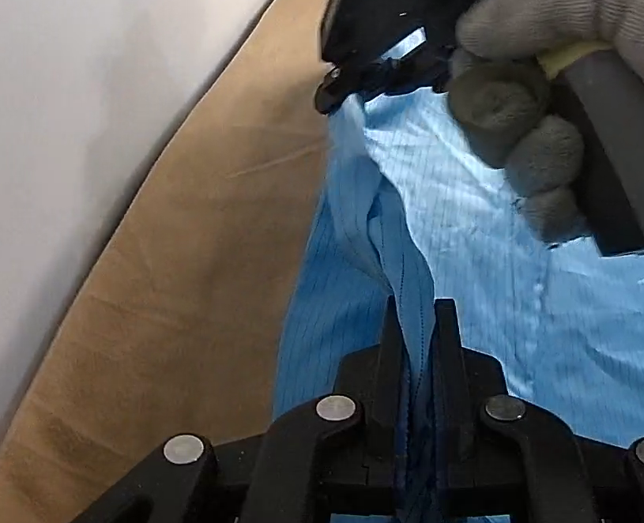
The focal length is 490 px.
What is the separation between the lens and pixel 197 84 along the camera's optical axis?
1.470ft

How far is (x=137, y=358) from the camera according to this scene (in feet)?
0.803

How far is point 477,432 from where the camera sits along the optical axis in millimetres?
75

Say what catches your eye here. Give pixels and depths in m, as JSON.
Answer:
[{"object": "large light-blue pinstriped garment", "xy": [613, 338], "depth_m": 0.264}]

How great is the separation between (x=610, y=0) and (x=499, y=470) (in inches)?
5.15

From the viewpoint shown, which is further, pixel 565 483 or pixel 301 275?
pixel 301 275

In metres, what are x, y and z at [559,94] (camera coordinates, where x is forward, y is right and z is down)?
(0.137, 0.076, -0.053)

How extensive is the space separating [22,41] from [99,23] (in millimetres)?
76

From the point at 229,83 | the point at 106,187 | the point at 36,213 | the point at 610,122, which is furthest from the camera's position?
the point at 229,83

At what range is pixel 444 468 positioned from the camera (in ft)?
0.229

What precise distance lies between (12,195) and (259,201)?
16.3 cm

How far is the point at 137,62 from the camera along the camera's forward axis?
33.0 cm

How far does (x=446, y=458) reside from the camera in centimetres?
7.2

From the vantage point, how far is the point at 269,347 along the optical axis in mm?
257

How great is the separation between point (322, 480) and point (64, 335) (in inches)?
9.09

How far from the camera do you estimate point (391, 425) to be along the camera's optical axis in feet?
0.251

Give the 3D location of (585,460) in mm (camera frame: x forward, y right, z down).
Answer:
(65, 39, 33)

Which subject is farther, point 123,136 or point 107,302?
point 123,136
